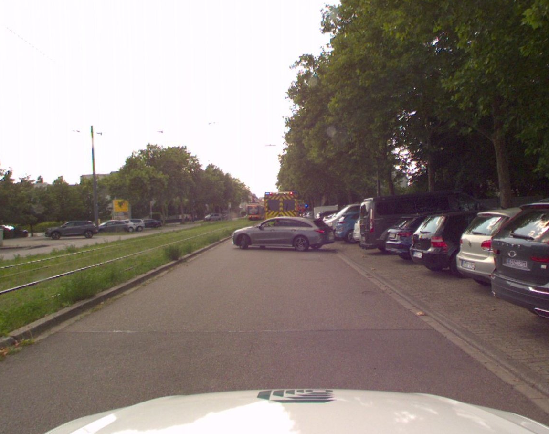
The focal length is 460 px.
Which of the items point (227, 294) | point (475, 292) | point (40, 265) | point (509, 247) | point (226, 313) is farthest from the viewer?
point (40, 265)

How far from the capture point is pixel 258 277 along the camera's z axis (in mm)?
11311

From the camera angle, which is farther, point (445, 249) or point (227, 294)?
point (445, 249)

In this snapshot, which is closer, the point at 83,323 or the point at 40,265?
the point at 83,323

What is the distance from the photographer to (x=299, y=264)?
14.1 m

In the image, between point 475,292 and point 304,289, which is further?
point 304,289

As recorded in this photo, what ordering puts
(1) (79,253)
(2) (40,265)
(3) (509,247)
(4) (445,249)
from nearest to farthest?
(3) (509,247) → (4) (445,249) → (2) (40,265) → (1) (79,253)

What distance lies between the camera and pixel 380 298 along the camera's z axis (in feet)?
27.4

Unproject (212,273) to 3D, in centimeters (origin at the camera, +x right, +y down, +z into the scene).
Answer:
(-158, 146, 1208)

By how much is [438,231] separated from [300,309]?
4.23 metres

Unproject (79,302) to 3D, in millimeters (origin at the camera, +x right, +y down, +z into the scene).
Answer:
(-3252, 1416, 7899)

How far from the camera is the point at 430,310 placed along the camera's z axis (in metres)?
7.12

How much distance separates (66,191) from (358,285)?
53215 mm

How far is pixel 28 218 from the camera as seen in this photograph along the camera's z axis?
4512 cm

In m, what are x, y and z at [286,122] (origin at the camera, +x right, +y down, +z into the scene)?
(0.58, -4.45, 22.16)

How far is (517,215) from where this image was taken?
5931 millimetres

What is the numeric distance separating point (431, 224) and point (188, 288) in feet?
19.6

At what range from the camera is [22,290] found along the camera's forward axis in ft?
33.1

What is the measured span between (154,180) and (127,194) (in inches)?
178

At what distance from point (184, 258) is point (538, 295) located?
39.3ft

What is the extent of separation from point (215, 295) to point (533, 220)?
5519 millimetres

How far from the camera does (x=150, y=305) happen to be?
7960 mm

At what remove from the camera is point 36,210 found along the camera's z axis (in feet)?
157
